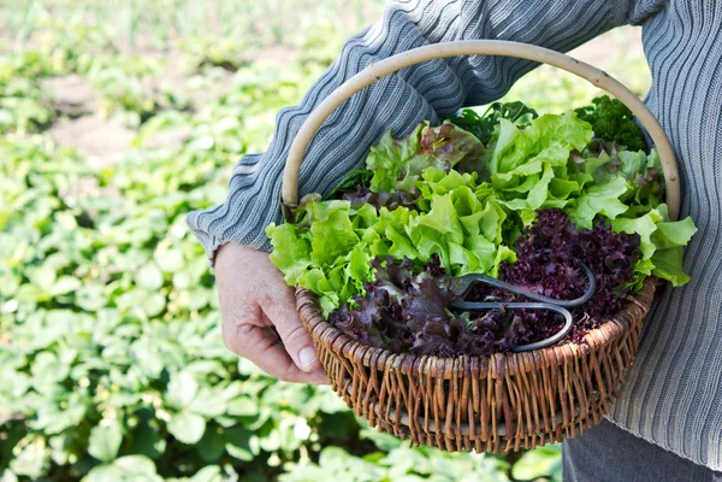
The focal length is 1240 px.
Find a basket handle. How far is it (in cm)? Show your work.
Pixel: (478, 51)
Edges: (308, 116), (640, 101)
Apparent span = √((640 - 308)² + (116 - 101)²) = 332 px
Real span ≈ 30.7 cm
Depth = focal length × real span / apparent span = 1240 × 30.7 / 332 = 114.7 cm
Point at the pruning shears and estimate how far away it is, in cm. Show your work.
Pixel: (539, 303)
Edges: (451, 291), (587, 300)
Apparent span = √((587 - 451)² + (300 - 291)²) = 136 px
Real span ≈ 12.5 cm
Depth = focal length × real span / apparent span = 1240 × 12.5 / 136 = 114.0 cm
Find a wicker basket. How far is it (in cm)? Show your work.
Pixel: (492, 381)
Edges: (481, 41), (481, 450)
Apparent span = 450 - 41 = 409 px
Real span ≈ 36.6 cm
Depth = focal length × real span / apparent span = 1240 × 36.6 / 409 = 111.0 cm
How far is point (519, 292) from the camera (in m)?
1.11
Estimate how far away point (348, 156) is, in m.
1.29
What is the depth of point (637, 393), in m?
1.21
